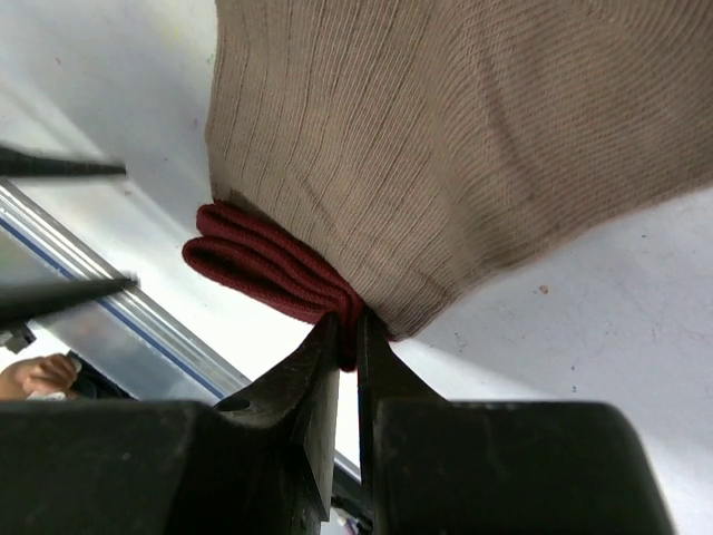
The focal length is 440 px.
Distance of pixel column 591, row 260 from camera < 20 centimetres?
Yes
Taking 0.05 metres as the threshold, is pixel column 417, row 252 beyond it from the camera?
Yes
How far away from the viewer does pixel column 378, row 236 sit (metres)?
Its depth is about 0.112 metres.
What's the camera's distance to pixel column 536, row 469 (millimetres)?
It's about 31 millimetres away.
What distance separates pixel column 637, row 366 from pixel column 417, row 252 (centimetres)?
About 6.0 centimetres apart.
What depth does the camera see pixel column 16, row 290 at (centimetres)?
Pixel column 16, row 290 sits about 12.1 centimetres away.
